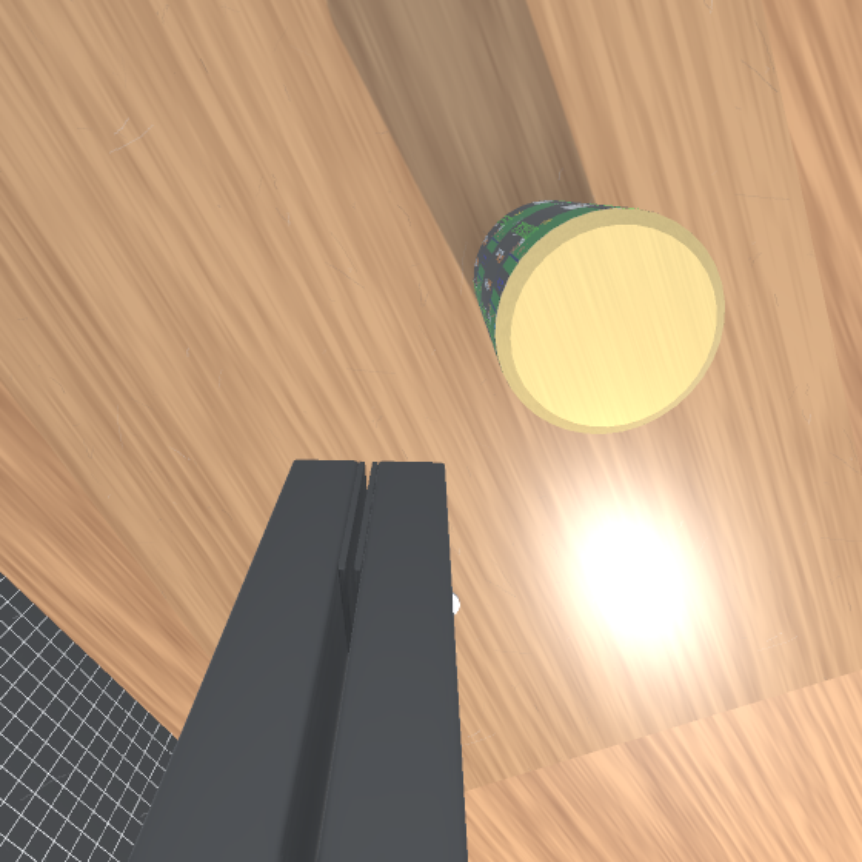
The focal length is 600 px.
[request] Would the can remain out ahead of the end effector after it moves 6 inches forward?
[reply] no
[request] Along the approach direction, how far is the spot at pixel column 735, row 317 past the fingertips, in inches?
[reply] 8.1 inches
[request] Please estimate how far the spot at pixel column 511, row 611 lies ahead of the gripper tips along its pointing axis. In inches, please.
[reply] 6.6 inches
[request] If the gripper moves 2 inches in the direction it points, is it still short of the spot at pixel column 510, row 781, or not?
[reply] yes
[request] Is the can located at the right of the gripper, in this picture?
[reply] yes
